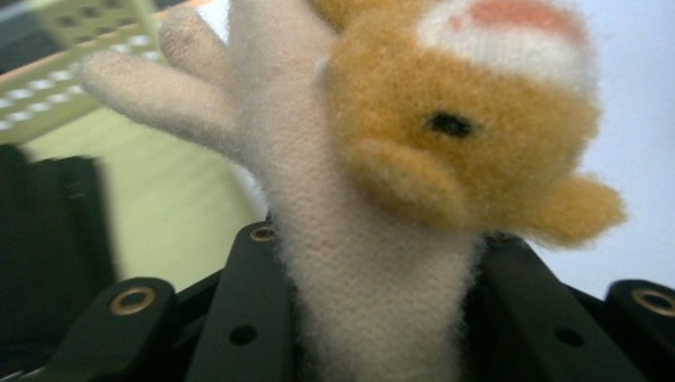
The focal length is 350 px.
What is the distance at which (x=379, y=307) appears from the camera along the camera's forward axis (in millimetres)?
63

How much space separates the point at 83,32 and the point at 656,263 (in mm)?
410

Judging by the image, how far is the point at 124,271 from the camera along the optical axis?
0.223 meters

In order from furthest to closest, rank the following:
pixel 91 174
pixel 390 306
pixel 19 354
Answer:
pixel 91 174 > pixel 19 354 > pixel 390 306

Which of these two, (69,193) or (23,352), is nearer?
(23,352)

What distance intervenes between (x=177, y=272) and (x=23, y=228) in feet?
0.307

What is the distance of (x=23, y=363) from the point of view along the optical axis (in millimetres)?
181

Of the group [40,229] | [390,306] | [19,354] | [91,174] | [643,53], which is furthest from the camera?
[643,53]

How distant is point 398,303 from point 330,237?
17 millimetres

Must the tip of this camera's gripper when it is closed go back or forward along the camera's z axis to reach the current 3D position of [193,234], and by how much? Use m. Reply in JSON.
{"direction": "forward", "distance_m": 0.123}

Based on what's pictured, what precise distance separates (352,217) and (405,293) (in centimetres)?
1.7

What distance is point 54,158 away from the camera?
238mm

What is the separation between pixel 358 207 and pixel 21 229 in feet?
0.802

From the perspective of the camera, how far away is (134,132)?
0.870ft

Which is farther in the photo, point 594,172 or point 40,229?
point 594,172

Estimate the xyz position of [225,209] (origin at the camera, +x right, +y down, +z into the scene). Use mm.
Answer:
(-78, 13, 241)

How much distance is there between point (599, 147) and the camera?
25.2 centimetres

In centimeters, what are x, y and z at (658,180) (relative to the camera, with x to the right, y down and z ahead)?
(22.6, -0.8, 24.2)

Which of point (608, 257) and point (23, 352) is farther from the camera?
point (608, 257)

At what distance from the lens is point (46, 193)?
221 millimetres

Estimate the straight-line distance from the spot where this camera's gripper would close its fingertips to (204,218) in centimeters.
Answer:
16.4

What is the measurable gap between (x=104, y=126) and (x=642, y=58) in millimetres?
435

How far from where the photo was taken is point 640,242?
0.228 meters

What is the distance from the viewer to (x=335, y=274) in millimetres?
64

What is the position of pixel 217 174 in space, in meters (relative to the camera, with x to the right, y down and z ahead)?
(-0.088, -0.012, 0.252)

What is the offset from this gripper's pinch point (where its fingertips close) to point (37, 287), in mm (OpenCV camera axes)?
(-180, 53, 83)

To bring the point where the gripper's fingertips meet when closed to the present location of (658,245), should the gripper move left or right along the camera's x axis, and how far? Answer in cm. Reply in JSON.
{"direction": "right", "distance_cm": 20.2}
